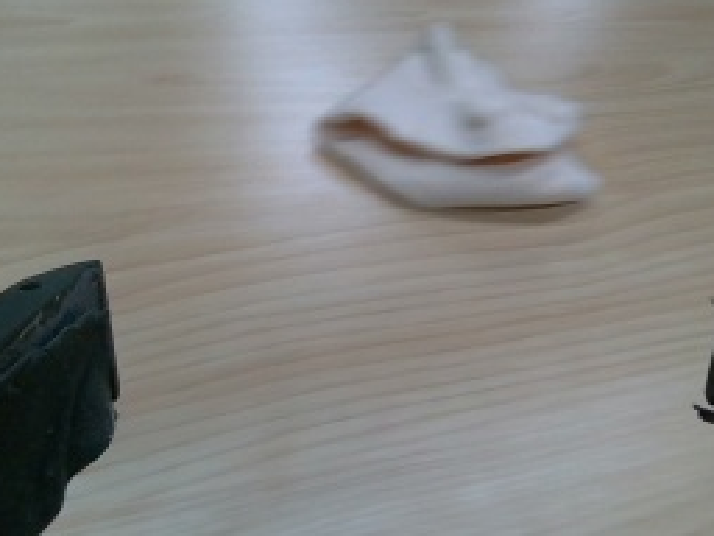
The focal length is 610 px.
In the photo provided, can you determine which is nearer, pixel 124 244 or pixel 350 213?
pixel 124 244

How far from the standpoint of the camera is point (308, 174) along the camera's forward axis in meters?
0.22

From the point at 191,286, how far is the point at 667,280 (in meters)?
0.16

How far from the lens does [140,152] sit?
0.22m

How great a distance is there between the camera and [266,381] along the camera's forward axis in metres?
0.16

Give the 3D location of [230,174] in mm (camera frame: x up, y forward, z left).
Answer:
(34, 217, 46)

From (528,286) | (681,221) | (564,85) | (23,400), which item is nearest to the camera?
(23,400)

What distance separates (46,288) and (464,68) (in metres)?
0.23

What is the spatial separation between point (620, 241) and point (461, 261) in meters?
0.06

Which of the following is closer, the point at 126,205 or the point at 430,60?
the point at 126,205

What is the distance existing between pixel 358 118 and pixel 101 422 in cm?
17.0

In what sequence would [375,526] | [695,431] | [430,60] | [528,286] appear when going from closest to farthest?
[375,526] < [695,431] < [528,286] < [430,60]

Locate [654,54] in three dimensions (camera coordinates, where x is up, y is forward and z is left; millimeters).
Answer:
(116, 329, -161)

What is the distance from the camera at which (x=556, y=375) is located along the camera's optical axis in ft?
0.58

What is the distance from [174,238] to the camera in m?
0.19

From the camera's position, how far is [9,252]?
7.10 inches

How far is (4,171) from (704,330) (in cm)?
23.8

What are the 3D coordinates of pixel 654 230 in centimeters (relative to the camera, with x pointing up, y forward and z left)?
(1.4, 22.7, -11.1)

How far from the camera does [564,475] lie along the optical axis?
0.509 ft

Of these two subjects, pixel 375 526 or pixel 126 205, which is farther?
pixel 126 205

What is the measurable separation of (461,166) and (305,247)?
64mm

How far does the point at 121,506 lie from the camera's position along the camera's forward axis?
0.14m

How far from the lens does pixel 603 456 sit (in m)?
0.16
